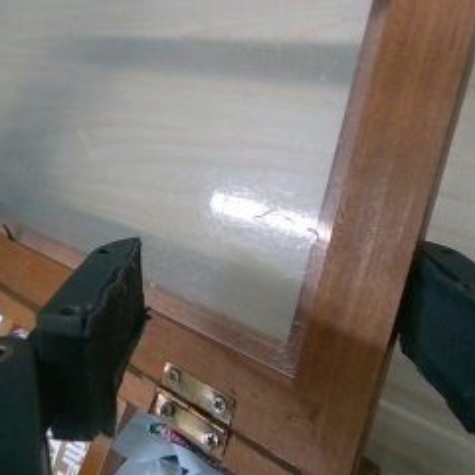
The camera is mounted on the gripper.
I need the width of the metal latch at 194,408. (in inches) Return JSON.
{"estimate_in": 0.5}
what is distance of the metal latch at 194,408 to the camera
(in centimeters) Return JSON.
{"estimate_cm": 11.6}
